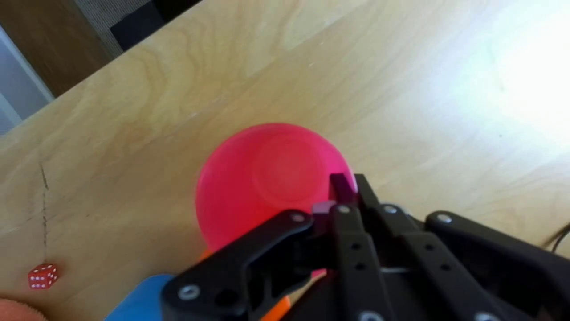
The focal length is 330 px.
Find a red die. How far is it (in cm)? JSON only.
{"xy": [42, 277], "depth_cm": 27.6}
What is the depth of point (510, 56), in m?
0.27
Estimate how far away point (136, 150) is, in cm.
27.2
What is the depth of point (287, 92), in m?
0.27
